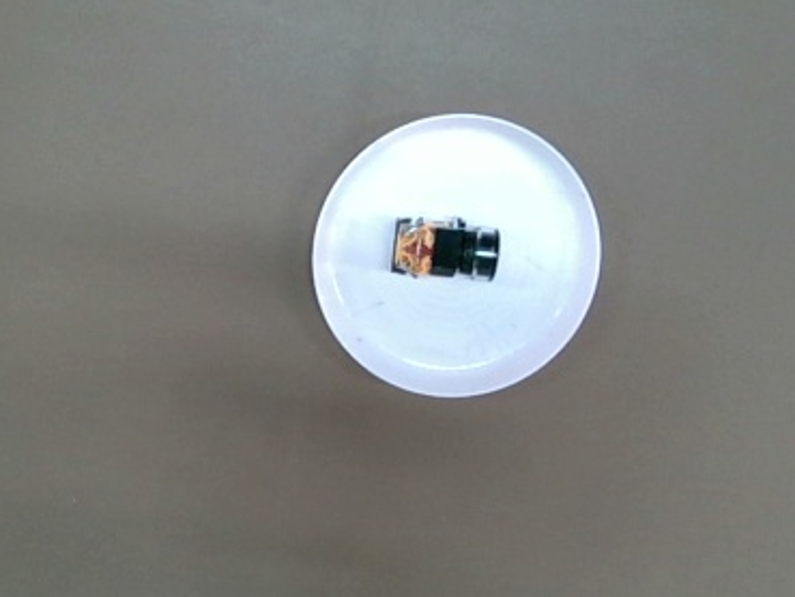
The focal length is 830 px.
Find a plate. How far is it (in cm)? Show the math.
Location: (437, 336)
Edges: (312, 255), (600, 255)
Size in the image = 600 - 312 = 288 px
True size ~ 18.7 cm
Depth = focal length * true size / size in the image = 830 * 18.7 / 288 = 53.9 cm
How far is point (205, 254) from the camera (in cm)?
55.9
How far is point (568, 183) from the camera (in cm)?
53.2
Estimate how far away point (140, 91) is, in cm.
53.4
